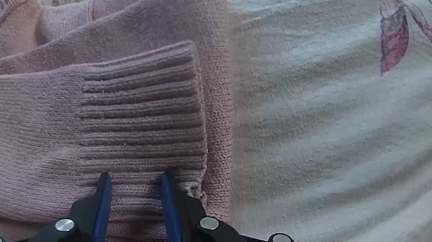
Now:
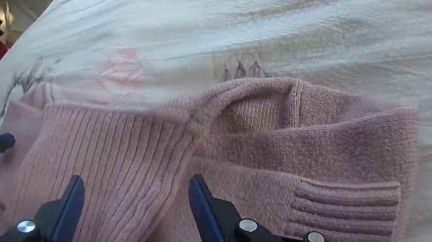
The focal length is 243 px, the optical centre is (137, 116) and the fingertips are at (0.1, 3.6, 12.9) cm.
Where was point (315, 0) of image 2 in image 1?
out of view
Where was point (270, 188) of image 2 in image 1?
[63, 80]
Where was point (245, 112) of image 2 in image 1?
[48, 29]
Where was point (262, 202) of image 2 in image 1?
[57, 94]
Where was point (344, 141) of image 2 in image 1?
[129, 21]
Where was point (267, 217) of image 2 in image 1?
[63, 107]
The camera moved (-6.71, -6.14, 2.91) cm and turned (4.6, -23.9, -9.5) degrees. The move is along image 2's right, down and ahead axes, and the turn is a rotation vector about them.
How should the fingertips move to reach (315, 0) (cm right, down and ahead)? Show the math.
In image 1: out of view, so can't triangulate
Estimated depth ≈ 18.1 cm
Right of the camera ≈ 18.7 cm
Down from the camera ≈ -12.2 cm
From the fingertips = (right, down, depth) - fingertips = (18.7, -12.2, 18.1) - (0.1, 3.6, 12.9) = (18.6, -15.8, 5.2) cm
Is that point where the fingertips would close? no
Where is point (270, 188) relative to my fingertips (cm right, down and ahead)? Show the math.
In image 1: (63, 80)
Lens distortion: too large to triangulate
Estimated depth ≈ 13.8 cm
Right of the camera ≈ 8.8 cm
Down from the camera ≈ 4.8 cm
From the fingertips = (right, down, depth) - fingertips = (8.8, 4.8, 13.8) - (0.1, 3.6, 12.9) = (8.7, 1.2, 0.9) cm
Is that point where the fingertips would close? no
